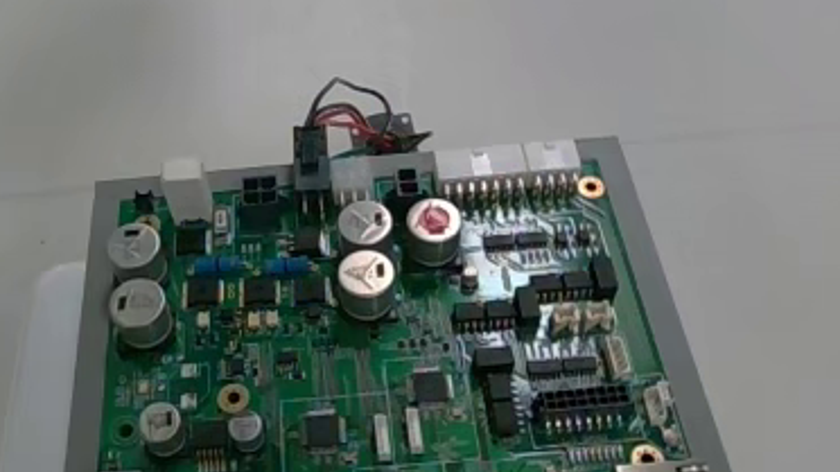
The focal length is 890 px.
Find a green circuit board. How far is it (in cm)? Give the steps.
Pixel: (452, 427)
Edges: (104, 404), (660, 364)
Size in the image = √((660 - 104)² + (404 - 364)²) = 557 px
Actual size ≈ 17.0 cm
Depth = focal length · actual size / size in the image = 890 · 17.0 / 557 = 27.2 cm
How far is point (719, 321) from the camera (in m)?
0.432
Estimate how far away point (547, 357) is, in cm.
27.1
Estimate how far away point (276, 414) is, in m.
0.269
